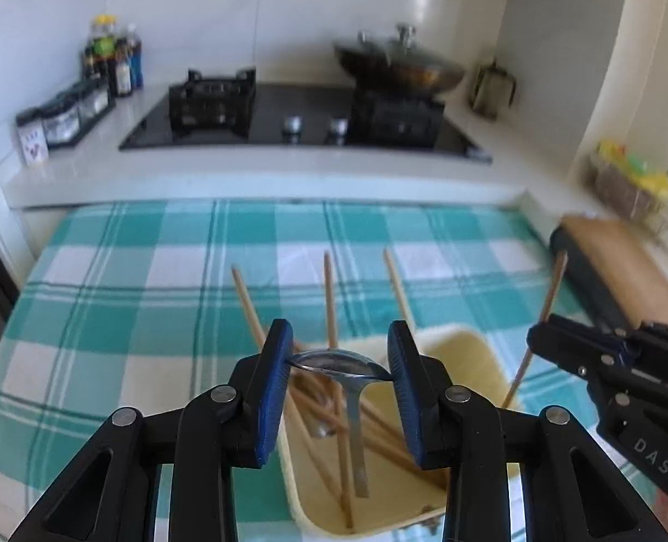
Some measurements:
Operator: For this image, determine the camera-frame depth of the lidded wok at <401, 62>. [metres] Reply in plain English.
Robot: The range from the camera to the lidded wok at <401, 62> is 0.55 m.
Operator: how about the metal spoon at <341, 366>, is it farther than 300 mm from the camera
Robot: no
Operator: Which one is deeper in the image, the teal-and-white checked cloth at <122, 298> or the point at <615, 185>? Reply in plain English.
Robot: Of the point at <615, 185> and the teal-and-white checked cloth at <122, 298>, the camera is farther from the point at <615, 185>.
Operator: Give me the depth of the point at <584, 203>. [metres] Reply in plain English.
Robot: The camera is separated from the point at <584, 203> by 0.59 m.
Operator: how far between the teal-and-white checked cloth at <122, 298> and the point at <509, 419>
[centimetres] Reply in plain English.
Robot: The distance separating the teal-and-white checked cloth at <122, 298> and the point at <509, 419> is roughly 43 cm.
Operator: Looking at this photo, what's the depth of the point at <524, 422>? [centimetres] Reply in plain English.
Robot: The point at <524, 422> lies at roughly 7 cm from the camera.
